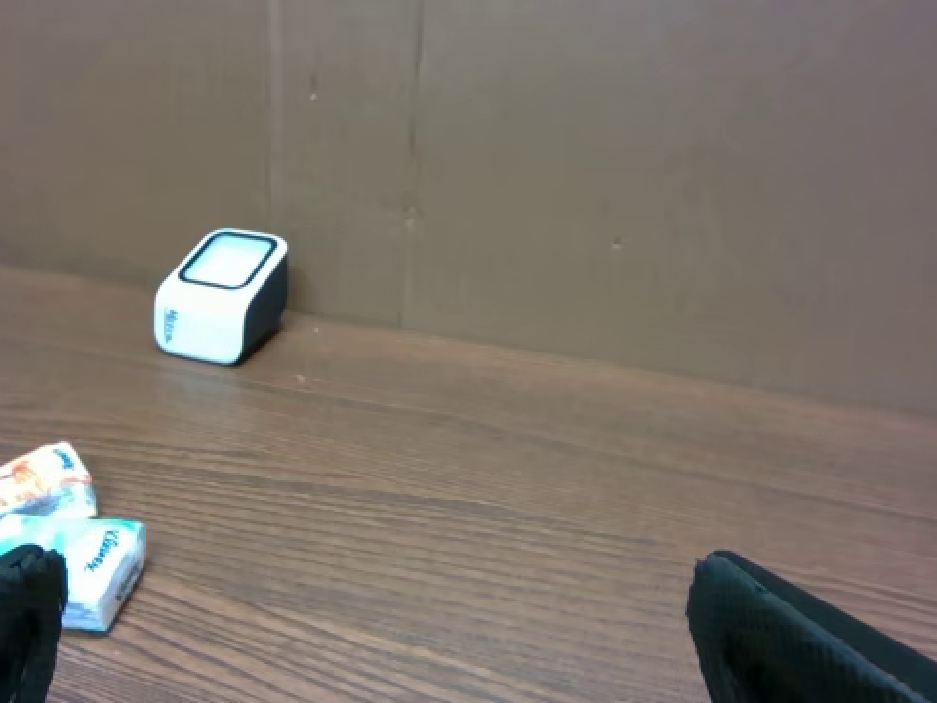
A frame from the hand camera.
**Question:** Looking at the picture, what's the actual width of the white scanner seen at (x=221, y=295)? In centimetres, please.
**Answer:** Roughly 11.4 cm

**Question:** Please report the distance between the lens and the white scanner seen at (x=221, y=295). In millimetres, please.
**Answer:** Roughly 545 mm

